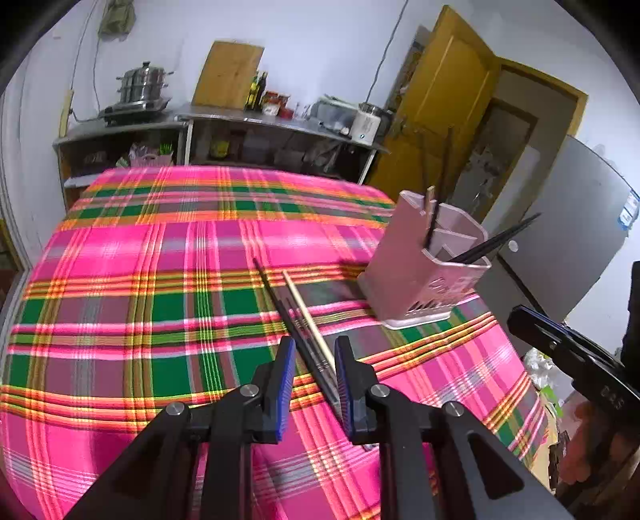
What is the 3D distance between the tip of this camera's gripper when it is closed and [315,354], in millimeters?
116

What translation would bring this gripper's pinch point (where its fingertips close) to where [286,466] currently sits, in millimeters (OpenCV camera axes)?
(-24, 114, 23)

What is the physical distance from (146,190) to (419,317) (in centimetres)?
50.2

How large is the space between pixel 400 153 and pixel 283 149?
77.7cm

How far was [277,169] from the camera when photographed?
1420mm

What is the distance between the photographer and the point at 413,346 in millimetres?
285

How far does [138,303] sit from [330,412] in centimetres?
22.1

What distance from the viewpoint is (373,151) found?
4.183ft

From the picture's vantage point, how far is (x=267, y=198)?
0.431 meters

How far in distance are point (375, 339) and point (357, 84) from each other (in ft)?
5.784

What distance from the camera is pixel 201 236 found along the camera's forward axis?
30.9 cm

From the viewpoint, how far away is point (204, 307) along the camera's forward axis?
236 millimetres

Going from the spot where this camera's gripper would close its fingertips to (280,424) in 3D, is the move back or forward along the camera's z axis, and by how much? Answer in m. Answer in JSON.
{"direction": "back", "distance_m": 0.062}

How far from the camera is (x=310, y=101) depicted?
4.300 feet

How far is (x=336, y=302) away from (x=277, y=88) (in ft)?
4.997

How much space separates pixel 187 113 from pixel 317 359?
47.03 inches

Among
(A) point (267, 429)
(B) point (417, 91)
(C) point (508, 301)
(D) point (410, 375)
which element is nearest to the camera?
(A) point (267, 429)

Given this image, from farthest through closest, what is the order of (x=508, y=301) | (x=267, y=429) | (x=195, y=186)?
(x=508, y=301)
(x=195, y=186)
(x=267, y=429)

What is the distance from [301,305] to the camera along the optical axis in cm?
27.6

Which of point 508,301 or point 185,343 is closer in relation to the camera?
point 185,343

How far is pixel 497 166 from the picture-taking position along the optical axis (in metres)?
2.760

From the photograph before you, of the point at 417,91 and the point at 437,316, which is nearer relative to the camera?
the point at 437,316

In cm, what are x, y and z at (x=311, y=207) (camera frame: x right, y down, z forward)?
(-1.2, -13.7, 45.6)

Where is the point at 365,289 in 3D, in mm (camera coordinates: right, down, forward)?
(66, 13, 333)

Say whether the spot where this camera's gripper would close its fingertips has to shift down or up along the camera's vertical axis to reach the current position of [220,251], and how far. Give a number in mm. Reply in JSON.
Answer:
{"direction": "up", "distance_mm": 71}

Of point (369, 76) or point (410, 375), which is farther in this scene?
point (369, 76)

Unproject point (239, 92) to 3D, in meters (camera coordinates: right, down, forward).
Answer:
(-0.453, -1.086, 1.063)
